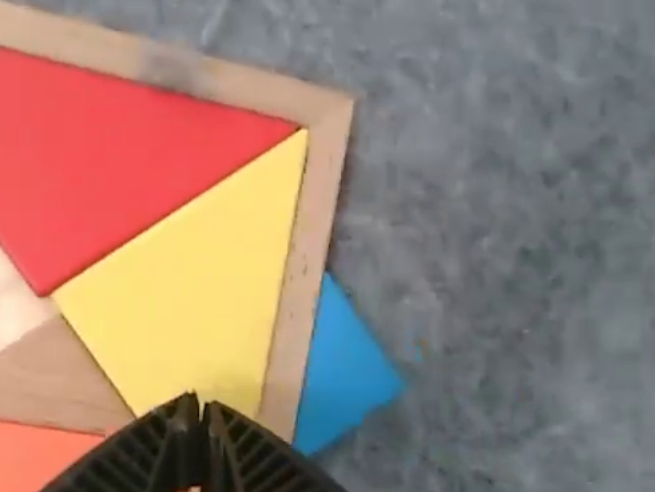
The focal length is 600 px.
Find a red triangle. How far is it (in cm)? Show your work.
Pixel: (68, 158)
Edge pixels: (15, 263), (66, 65)
Apparent size = sqrt((66 - 15)^2 + (263 - 65)^2) = 204 px
Actual size ≈ 4.3 cm
Depth = focal length * actual size / apparent size = 600 * 4.3 / 204 = 12.6 cm
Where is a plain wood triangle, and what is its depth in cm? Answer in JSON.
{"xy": [44, 379], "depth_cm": 12.6}
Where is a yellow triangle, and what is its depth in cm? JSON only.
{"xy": [173, 312], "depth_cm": 13.1}
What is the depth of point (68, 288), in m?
0.13
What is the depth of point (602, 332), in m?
0.16
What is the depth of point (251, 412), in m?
0.14
